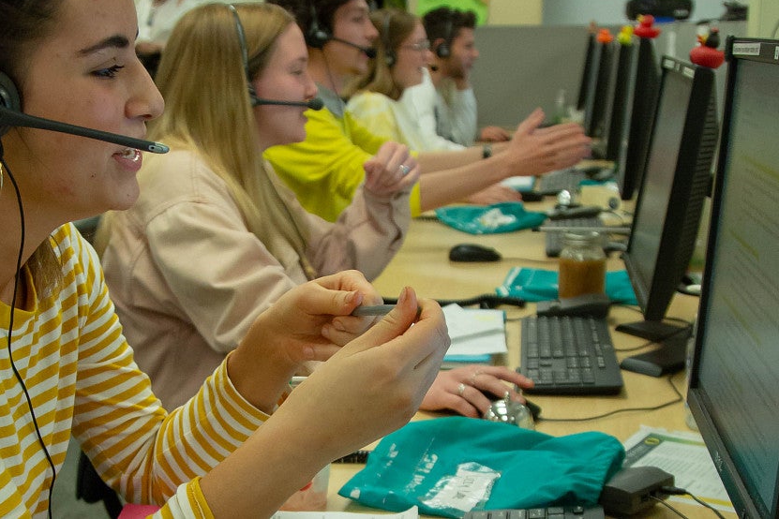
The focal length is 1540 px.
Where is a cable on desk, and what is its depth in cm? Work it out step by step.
Pixel: (621, 410)
Edge pixels: (537, 422), (683, 396)
Size in the image = √((683 - 537)² + (422 - 396)²) = 148 px
Physical size ≈ 17.9 cm
Distance = focal length × physical size / size in the image = 1540 × 17.9 / 148 = 186.3 cm
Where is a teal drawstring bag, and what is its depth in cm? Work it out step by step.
Pixel: (482, 468)
Edge pixels: (338, 491), (621, 464)
Size in the image = √((621 - 338)² + (491 - 464)²) = 284 px
Physical size ≈ 30.9 cm
Distance = focal length × physical size / size in the image = 1540 × 30.9 / 284 = 167.6 cm
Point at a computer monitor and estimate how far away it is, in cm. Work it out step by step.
Pixel: (670, 207)
Edge pixels: (648, 372), (690, 64)
Size in the image = √((690 - 648)² + (372 - 64)²) = 311 px
Physical size ≈ 41.5 cm
Distance = focal length × physical size / size in the image = 1540 × 41.5 / 311 = 205.5 cm
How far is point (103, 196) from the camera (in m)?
1.468
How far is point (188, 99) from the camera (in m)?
2.303
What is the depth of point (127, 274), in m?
2.081
